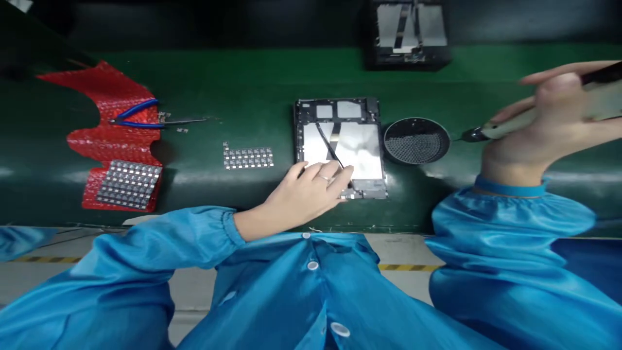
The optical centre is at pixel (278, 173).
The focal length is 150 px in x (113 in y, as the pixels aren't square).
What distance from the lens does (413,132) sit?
284mm

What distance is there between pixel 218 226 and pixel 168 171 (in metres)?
0.204

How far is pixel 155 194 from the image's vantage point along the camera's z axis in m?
0.298

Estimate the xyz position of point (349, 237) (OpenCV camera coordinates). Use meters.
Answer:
(0.197, 0.238, 0.423)

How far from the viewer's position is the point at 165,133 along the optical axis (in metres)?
0.316

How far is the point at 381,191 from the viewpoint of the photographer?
25.5 cm

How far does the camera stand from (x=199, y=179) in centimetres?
30.1

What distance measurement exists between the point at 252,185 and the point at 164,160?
19.8cm

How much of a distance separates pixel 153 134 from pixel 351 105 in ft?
1.284

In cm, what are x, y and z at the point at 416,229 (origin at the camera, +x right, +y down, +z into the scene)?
(25.4, 13.9, 28.0)

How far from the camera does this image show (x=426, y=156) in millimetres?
282

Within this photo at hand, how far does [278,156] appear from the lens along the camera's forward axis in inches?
11.61

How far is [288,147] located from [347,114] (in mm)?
134

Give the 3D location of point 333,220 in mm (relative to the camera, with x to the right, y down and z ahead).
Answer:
(103, 116, 282)

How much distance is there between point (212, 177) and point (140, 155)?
0.435 ft

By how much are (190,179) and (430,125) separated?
48.0 centimetres

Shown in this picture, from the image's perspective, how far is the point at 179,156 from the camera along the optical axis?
309 mm

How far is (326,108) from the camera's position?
0.927ft
